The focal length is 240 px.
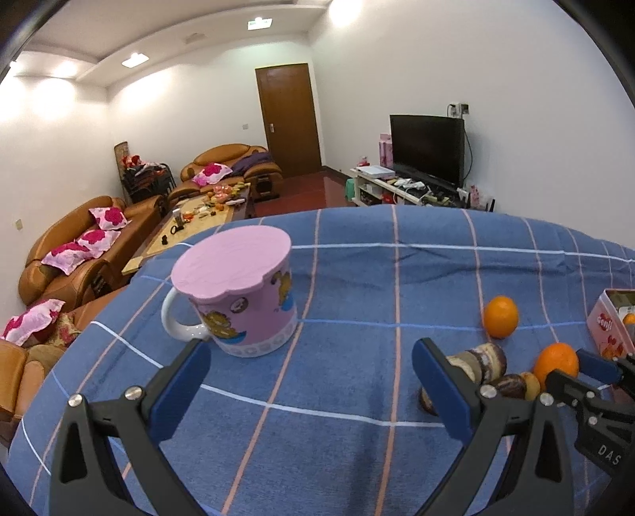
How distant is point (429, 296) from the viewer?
0.220m

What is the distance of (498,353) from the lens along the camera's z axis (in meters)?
0.128

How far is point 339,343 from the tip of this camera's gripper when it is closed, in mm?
78

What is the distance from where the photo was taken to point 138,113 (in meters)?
2.664

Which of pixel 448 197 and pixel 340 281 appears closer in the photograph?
pixel 340 281

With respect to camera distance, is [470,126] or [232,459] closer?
[232,459]

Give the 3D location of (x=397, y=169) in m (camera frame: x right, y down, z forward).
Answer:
(0.732, -0.862, 1.833)

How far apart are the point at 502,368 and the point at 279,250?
0.190 meters

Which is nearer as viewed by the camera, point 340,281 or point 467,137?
point 340,281

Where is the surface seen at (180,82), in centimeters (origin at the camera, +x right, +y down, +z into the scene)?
(-214.3, -311.8, 265.5)

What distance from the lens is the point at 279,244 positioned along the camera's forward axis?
0.623 ft

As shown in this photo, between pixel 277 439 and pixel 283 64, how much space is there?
4.615 m

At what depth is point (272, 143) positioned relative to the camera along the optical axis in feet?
12.184

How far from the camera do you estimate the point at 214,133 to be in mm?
3317

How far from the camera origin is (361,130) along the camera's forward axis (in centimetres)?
251.1

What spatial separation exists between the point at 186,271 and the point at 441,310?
0.229m

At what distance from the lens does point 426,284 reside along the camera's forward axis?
22.9 cm

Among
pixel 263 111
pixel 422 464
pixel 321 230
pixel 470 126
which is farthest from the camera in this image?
pixel 263 111

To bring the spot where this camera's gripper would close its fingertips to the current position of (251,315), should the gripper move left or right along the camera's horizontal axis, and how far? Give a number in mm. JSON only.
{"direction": "left", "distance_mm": 43}

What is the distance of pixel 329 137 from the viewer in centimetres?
359.1

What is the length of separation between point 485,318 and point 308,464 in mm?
187

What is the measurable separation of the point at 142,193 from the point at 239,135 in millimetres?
1834

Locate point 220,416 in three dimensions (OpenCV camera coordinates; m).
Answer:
(-0.067, 0.109, 0.150)

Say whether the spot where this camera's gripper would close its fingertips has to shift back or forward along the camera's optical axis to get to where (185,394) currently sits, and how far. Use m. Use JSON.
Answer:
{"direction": "back", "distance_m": 0.054}

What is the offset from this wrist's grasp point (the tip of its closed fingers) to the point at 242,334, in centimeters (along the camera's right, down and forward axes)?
(-5.3, 1.4, 4.9)

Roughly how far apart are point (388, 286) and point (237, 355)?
6.35 inches

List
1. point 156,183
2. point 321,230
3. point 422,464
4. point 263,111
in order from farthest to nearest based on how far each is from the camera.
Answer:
point 263,111
point 156,183
point 321,230
point 422,464
